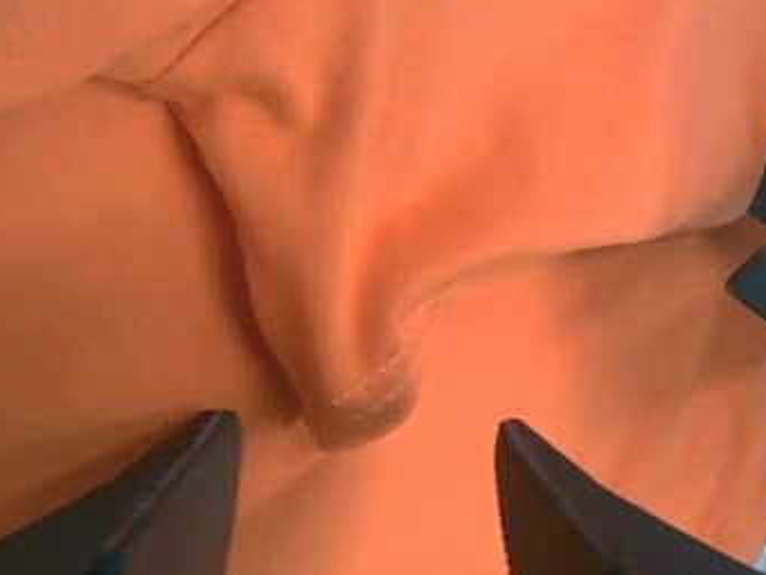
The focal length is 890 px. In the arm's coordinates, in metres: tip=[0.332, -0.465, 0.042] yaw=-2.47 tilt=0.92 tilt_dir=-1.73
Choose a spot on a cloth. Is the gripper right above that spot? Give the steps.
Cloth: at (336, 109)
Where the gripper would land: (339, 423)
Offset right in the picture ≈ -0.003 m
Offset up in the picture ≈ 0.053 m
Picture right, in the arm's axes = (cos(yaw), sin(yaw)) = (cos(-2.47), sin(-2.47)) = (-0.783, -0.622)
Picture up, in the arm's axes = (-sin(yaw), cos(yaw)) = (0.622, -0.783)
Move = offset right × picture right + offset up × picture up = -0.003 × (-0.783, -0.622) + 0.053 × (0.622, -0.783) = (0.035, -0.040) m
New position = tip + move = (0.332, -0.465) + (0.035, -0.040) = (0.367, -0.505) m
Distance to move = √(0.035² + (-0.040)²) = 0.053 m
Lined up (within 0.02 m)? 0.053 ≥ 0.02, so no
